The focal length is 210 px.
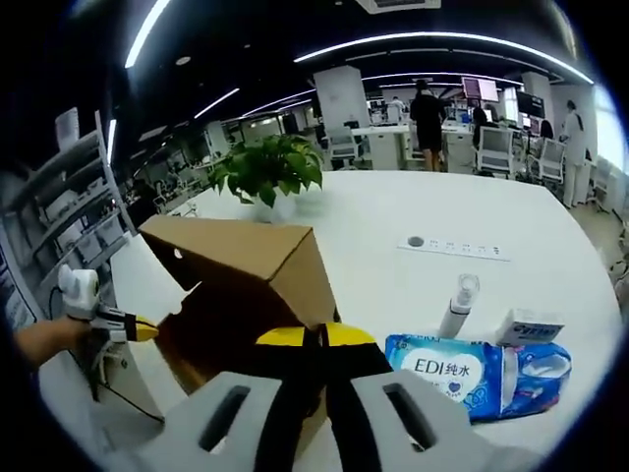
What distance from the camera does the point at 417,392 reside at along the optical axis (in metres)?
0.044

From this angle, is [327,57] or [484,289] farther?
[327,57]

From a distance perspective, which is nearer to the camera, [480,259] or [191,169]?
[480,259]

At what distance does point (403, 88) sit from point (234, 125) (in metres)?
5.331

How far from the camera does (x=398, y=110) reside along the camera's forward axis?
13.912 feet

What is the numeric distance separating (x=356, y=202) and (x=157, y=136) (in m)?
6.873

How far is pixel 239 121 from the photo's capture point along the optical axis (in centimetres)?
560.8

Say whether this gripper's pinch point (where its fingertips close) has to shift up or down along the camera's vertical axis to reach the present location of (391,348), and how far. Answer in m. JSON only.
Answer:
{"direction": "down", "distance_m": 0.093}

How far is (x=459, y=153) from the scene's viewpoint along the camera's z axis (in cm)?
215.5

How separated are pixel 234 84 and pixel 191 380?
5714 millimetres

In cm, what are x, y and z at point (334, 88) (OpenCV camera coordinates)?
(51.1, -383.9, 452.8)

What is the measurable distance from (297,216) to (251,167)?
237mm

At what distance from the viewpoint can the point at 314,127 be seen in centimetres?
536.3

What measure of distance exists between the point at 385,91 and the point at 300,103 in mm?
2570

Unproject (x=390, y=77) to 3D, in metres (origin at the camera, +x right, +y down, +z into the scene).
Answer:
(2.164, -4.466, 4.435)

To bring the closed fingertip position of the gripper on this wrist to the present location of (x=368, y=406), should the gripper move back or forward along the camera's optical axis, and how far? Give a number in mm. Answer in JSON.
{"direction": "back", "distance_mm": 85}

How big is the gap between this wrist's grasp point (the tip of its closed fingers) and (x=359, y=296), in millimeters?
250

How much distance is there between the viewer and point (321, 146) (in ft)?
15.623

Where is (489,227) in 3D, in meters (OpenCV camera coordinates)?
(0.473, -0.013, 0.414)

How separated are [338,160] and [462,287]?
139.89 inches

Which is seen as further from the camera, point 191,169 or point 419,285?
point 191,169

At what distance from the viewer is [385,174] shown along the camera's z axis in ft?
2.986

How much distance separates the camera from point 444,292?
0.310 meters

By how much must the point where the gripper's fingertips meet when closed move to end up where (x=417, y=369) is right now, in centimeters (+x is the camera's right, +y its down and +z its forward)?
(11.0, 10.8, 5.8)

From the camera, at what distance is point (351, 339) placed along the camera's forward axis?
89 mm

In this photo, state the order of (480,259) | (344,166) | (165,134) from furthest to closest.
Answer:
(165,134)
(344,166)
(480,259)

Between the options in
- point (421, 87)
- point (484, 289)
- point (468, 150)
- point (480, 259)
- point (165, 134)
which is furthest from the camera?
point (165, 134)
